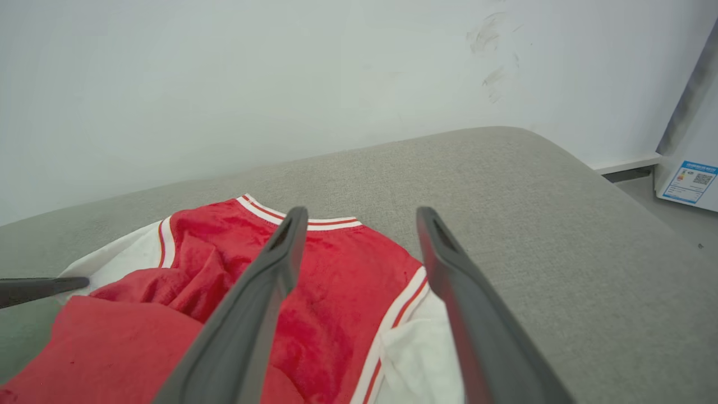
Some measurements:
<question>What is the distance between the camera and the surface at (651, 55) (m)? Answer in a sentence.</question>
<answer>I'd say 0.566 m.</answer>
<question>Where in the image do you see a white wall, and how far from the camera (in m)?</question>
<answer>(280, 84), 0.555 m</answer>
<question>Find the jersey. Give the pixel, then the depth in m.</question>
<answer>(336, 292), 0.229 m</answer>
<question>Tell me whether the surface at (403, 275) is closer to the camera than the surface at (547, 126). Answer yes or no.</question>
<answer>yes</answer>
